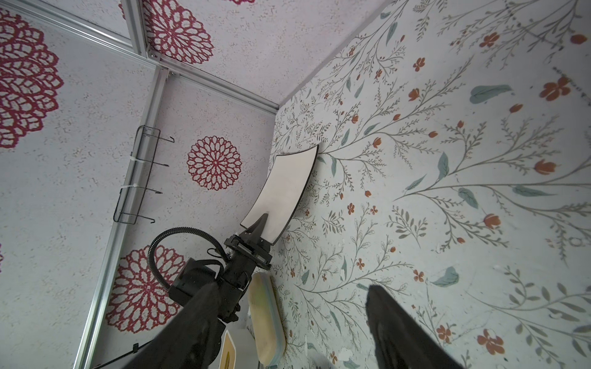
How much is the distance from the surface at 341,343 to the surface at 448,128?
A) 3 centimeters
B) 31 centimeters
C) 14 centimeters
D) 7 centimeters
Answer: B) 31 centimeters
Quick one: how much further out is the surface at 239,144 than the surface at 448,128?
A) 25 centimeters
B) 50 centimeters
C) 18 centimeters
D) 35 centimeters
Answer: B) 50 centimeters
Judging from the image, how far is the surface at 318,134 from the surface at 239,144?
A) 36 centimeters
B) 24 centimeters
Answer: A) 36 centimeters
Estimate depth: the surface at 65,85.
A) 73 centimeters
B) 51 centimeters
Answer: B) 51 centimeters
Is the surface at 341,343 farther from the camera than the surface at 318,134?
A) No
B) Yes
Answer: A) No
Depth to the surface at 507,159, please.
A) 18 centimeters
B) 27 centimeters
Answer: A) 18 centimeters
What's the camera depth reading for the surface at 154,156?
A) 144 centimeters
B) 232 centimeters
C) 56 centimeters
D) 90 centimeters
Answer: C) 56 centimeters
